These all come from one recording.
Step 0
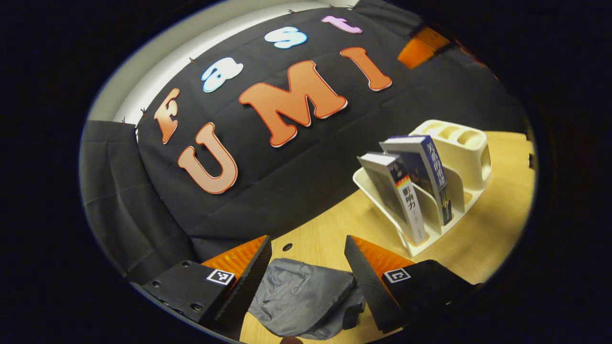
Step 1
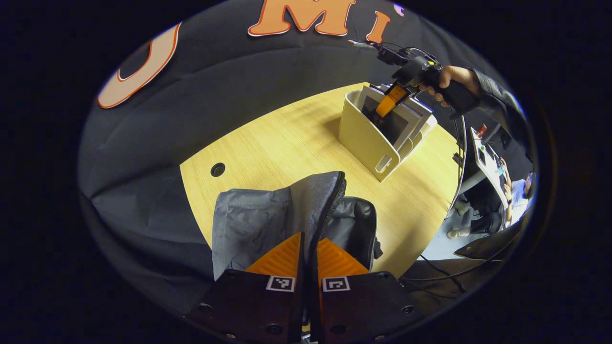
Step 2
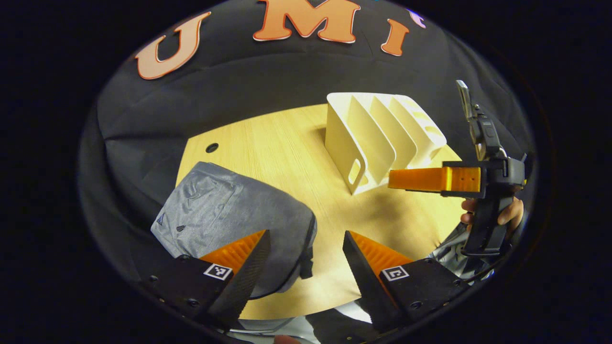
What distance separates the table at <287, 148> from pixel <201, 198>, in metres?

0.312 meters

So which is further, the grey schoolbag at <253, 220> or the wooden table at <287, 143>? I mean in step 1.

the wooden table

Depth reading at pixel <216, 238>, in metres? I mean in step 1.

0.298 meters

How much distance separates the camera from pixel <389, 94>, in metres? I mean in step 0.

0.517 meters

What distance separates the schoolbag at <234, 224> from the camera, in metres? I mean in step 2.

0.293 meters

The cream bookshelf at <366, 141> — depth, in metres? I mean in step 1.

0.388 meters

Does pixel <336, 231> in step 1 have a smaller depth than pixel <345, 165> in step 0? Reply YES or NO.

YES

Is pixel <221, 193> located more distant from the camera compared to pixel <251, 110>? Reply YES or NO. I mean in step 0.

YES

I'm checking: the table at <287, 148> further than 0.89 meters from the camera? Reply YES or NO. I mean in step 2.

NO

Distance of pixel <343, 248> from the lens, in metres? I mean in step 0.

0.424 meters

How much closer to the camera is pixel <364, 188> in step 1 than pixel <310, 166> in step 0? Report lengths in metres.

0.233 meters

